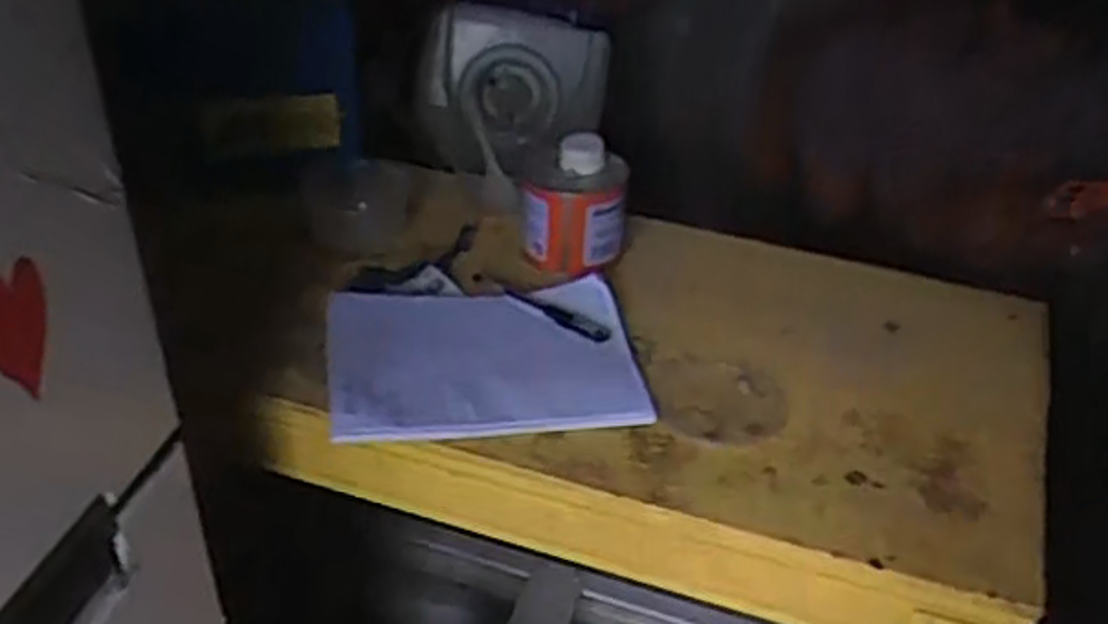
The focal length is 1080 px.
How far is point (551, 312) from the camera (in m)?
0.934
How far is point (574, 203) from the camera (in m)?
0.961
